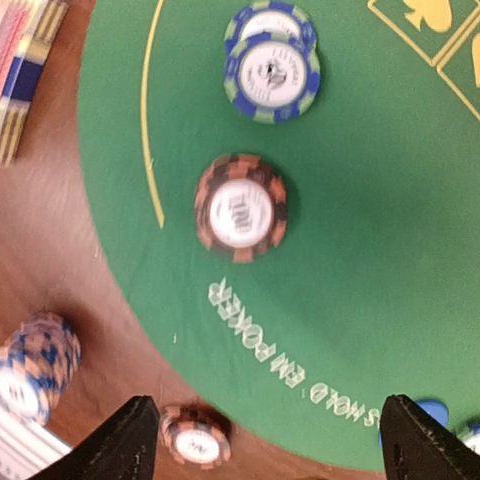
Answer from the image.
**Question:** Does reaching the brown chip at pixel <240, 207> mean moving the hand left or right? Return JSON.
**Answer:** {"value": "left"}

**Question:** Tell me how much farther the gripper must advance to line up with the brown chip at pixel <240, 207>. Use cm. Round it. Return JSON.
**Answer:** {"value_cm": 7}

